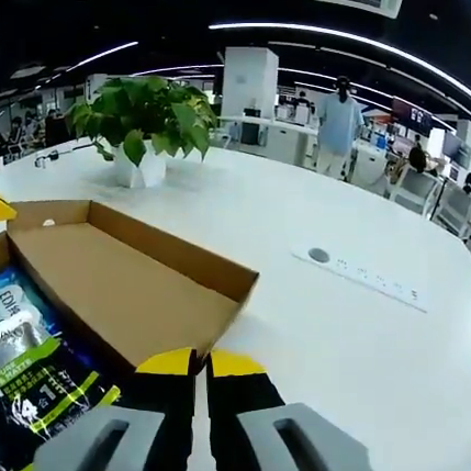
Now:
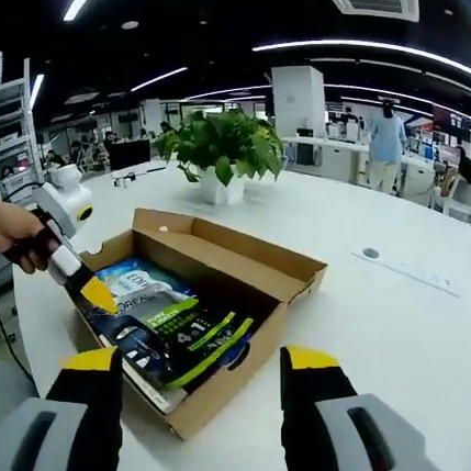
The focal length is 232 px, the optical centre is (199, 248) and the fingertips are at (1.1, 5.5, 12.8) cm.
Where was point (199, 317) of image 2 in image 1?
[54, 374]
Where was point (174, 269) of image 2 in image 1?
[42, 289]
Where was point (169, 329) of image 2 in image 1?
[15, 392]
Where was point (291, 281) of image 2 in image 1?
[210, 297]
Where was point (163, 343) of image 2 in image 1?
[4, 414]
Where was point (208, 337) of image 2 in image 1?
[57, 412]
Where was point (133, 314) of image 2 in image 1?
out of view
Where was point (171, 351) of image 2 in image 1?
[11, 431]
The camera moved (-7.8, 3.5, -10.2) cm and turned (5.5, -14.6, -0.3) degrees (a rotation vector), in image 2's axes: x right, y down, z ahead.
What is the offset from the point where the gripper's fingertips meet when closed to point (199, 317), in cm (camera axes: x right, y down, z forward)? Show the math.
In image 1: (54, 374)
Lens distortion: too large to triangulate
Estimated depth: about 25.0 cm
Right of the camera: about 0.0 cm
Down from the camera: about 7.6 cm
Offset = (right, down, depth) - fingertips = (0.0, 7.6, 25.0) - (1.1, 5.5, 12.8) = (-1.1, 2.1, 12.2) cm
If I closed now, would that point be between the fingertips? no
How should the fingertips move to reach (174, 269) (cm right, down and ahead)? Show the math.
In image 1: (42, 289)
Lens distortion: too large to triangulate
Estimated depth: about 34.0 cm
Right of the camera = (x - centre x) * depth / focal length = (174 - 199) * 34.0 / 232 = -3.7 cm
Down from the camera = (y - centre y) * depth / focal length = (269 - 248) * 34.0 / 232 = 3.1 cm
Offset = (right, down, depth) - fingertips = (-3.7, 3.1, 34.0) - (1.1, 5.5, 12.8) = (-4.8, -2.4, 21.2) cm
If I closed now, would that point be between the fingertips? no
